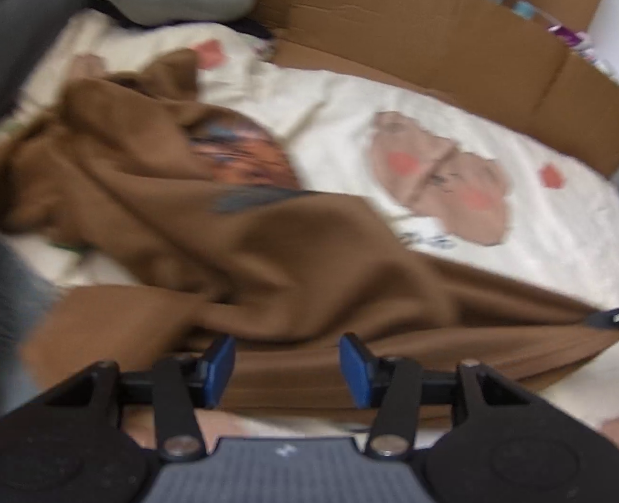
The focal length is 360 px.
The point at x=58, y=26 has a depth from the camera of 32 cm.
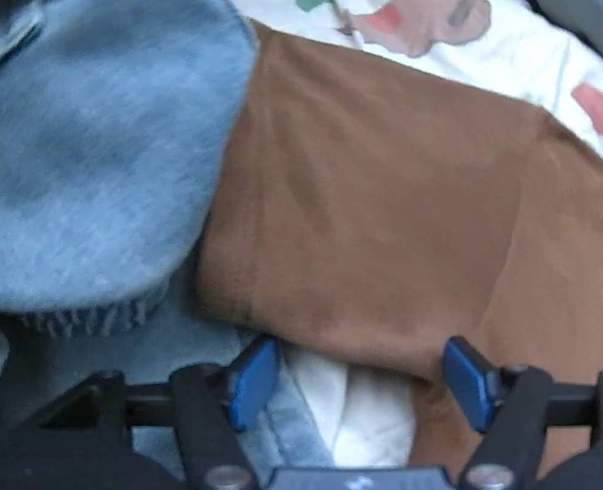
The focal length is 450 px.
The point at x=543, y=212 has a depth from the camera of 25 cm.
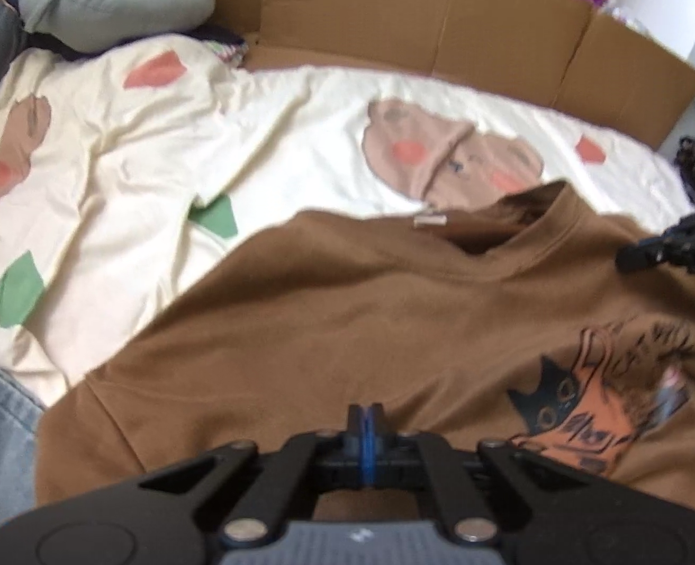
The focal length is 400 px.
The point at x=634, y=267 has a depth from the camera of 23 cm.
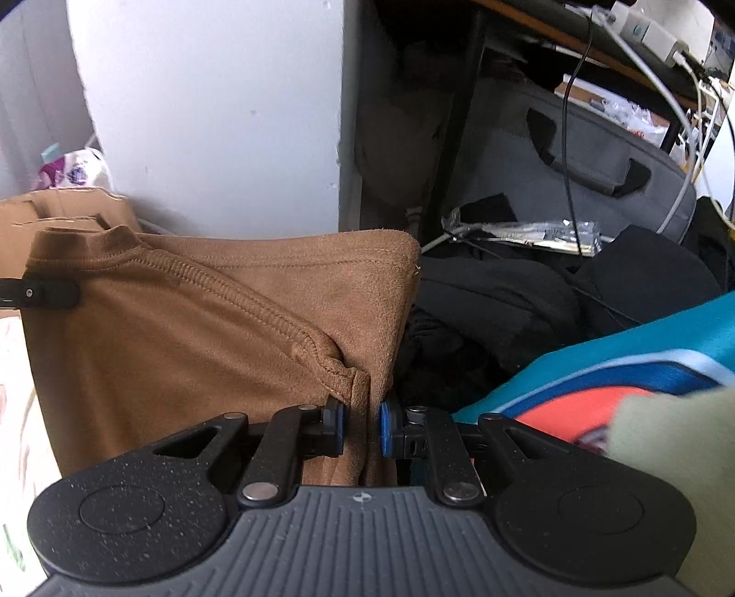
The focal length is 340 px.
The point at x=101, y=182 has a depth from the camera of 30 cm.
